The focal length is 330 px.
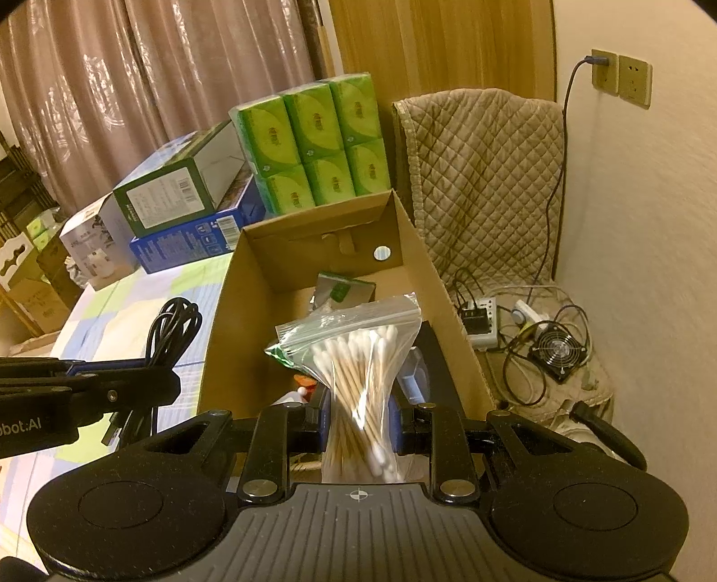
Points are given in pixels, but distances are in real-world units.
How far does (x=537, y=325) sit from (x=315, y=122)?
662 millimetres

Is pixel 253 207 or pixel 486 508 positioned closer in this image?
pixel 486 508

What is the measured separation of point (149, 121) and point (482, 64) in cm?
145.5

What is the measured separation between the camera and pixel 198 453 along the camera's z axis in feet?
0.209

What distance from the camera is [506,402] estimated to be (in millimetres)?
631

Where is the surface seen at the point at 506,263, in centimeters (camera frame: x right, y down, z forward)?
(39.6, -7.7, 84.8)

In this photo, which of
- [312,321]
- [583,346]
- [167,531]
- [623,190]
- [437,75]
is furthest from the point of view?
[583,346]

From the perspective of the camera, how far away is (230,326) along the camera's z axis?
0.341 metres

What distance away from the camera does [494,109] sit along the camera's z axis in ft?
2.045

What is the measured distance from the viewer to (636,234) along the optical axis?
0.504 m

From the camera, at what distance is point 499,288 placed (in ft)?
2.847

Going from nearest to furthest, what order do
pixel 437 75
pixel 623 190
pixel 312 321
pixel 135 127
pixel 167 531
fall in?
pixel 167 531 → pixel 312 321 → pixel 623 190 → pixel 437 75 → pixel 135 127

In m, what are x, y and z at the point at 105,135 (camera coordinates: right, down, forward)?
(-1.316, -0.842, 1.260)

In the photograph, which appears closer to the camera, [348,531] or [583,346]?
[348,531]

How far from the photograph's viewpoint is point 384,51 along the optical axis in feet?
1.887

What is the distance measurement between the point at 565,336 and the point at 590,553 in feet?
2.656

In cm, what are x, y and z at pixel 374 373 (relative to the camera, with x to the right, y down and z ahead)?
(0.7, 3.4, 13.8)

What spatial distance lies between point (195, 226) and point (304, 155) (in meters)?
0.253

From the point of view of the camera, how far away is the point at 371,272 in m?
0.521

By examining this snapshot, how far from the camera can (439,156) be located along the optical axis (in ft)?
2.238

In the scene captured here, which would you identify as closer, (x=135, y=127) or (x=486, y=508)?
(x=486, y=508)

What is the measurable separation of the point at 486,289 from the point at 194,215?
72.9 cm

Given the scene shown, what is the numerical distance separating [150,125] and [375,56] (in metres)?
1.275
